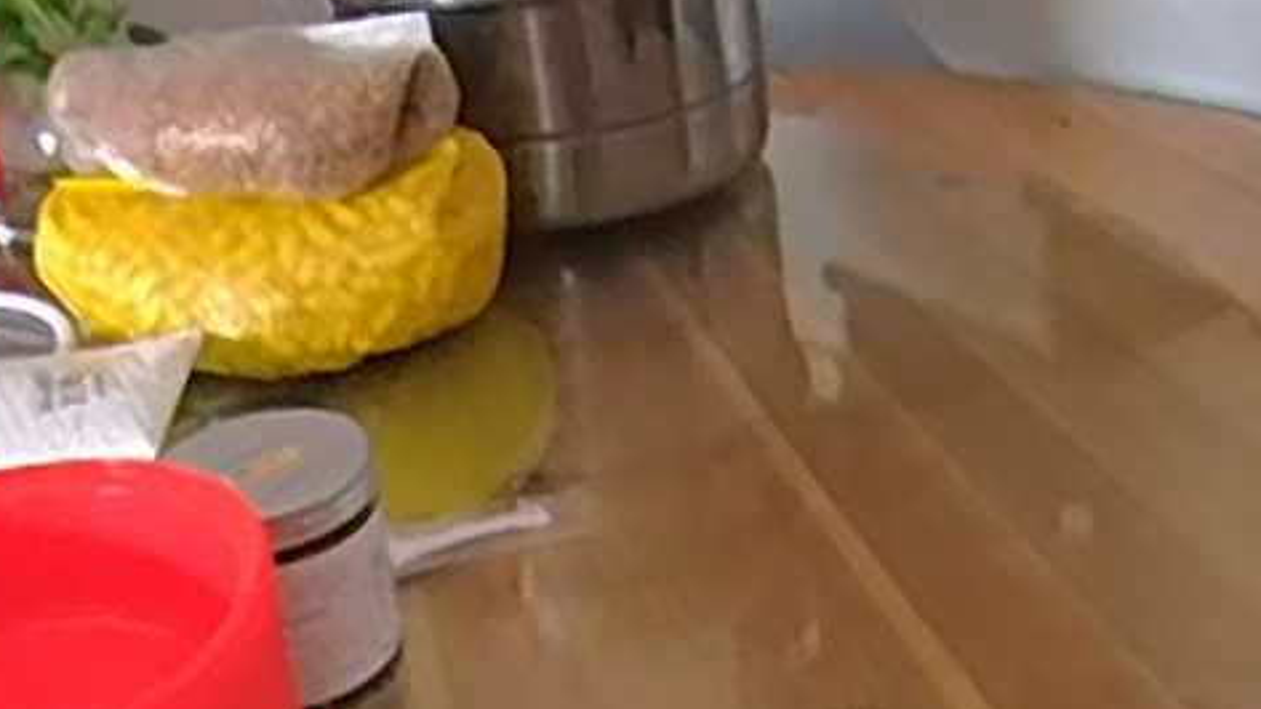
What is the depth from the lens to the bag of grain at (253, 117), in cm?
92.8
